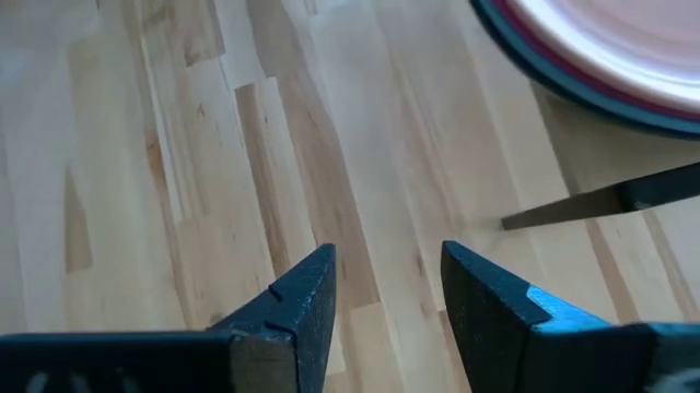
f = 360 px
Gripper-to-peach-orange plate seen at (598, 71) alignment offset, please. Roughly is fine.
Centering the claw on the peach-orange plate seen at (598, 71) means moving it 67mm to the right and 54mm up.
Depth of the peach-orange plate seen at (598, 71) from the viewer? Roughly is fine.
From the viewpoint of this photo, the peach-orange plate seen at (598, 71) is 113mm away.
State whether the pink plate seen at (628, 38) appears left or right of the gripper.
With the gripper as reference, the pink plate seen at (628, 38) sits to the right.
Going 100mm along the direction the fingers point: short of the pink plate seen at (628, 38) still? Answer yes or no.
No
